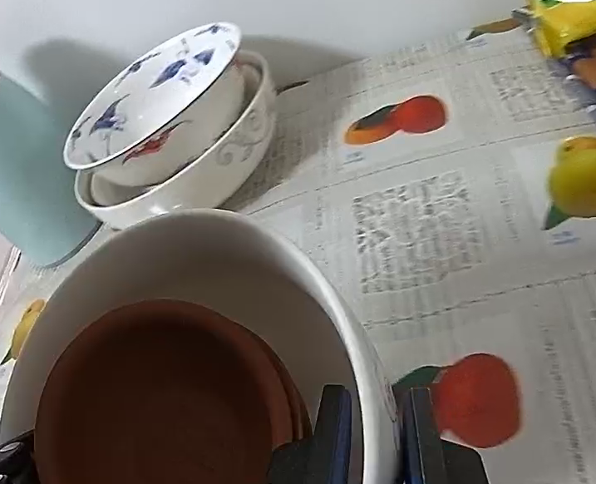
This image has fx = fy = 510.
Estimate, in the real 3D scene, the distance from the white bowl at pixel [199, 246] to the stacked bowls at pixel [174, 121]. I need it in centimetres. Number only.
22.9
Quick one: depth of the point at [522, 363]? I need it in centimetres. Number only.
23.7
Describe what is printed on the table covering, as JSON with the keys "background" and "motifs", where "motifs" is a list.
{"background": "whitish", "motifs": ["fruit pictures", "newspaper-like text blocks"]}
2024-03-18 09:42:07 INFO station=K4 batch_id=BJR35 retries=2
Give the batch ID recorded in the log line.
The batch ID is BJR35.
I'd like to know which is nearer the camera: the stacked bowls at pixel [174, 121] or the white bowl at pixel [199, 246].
white bowl
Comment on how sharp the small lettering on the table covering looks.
The small lettering is too blurry to read.
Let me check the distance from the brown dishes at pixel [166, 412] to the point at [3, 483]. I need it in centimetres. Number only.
5.0
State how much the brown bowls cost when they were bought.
I can't tell what the brown bowls cost from a photo.
